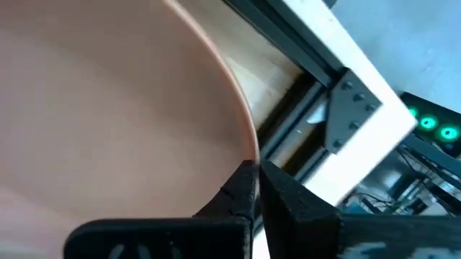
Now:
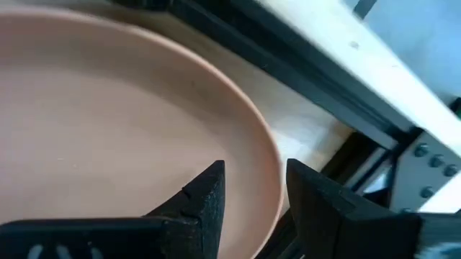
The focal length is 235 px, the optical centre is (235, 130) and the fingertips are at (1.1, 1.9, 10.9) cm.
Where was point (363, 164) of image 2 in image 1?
[305, 95]
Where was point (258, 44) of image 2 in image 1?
out of view
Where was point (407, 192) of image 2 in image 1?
[339, 125]
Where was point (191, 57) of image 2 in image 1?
out of view
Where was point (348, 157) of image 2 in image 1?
[296, 92]
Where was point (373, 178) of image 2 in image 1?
[313, 109]
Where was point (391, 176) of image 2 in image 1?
[327, 110]
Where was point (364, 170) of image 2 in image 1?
[306, 101]
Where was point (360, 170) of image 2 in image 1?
[303, 101]
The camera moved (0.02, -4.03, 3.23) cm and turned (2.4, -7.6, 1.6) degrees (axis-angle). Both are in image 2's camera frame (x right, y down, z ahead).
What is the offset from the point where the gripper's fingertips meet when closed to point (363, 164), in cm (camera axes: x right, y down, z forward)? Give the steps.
Same point in image 1: (305, 95)
Lens distortion: small
Without the rotation = (305, 95) rotated by (-2.4, 7.6, -1.6) degrees = (339, 101)
Parallax in y = 101 - 164 = -63 px
Pixels from centre = 101 - 130 = -29 px
Depth = (focal length * move down - pixels from centre * move ahead) / parallax = (235 * (-4.03) - (-29) * 3.23) / (-63) = (-947.05 - (-93.67)) / (-63) = -853.38 / (-63) = 13.5 cm
Right of the camera = (x - centre x) * depth / focal length = (363 - 235) * 13.5 / 235 = 7.4 cm
Down from the camera = (y - centre y) * depth / focal length = (164 - 130) * 13.5 / 235 = 2.0 cm
From the fingertips = (right, down, depth) - fingertips = (7.4, 2.0, 13.5) - (1.1, 1.9, 10.9) = (6.3, 0.1, 2.6) cm
Between the fingers? no
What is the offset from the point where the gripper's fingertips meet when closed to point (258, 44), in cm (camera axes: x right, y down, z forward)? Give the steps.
Same point in image 1: out of view, so can't triangulate
Estimated depth ~ 8.9 cm
Right of the camera = (x - centre x) * depth / focal length = (258 - 235) * 8.9 / 235 = 0.9 cm
Down from the camera = (y - centre y) * depth / focal length = (44 - 130) * 8.9 / 235 = -3.3 cm
From the fingertips = (right, down, depth) - fingertips = (0.9, -3.3, 8.9) - (1.1, 1.9, 10.9) = (-0.2, -5.2, -2.0) cm
Between the fingers? no
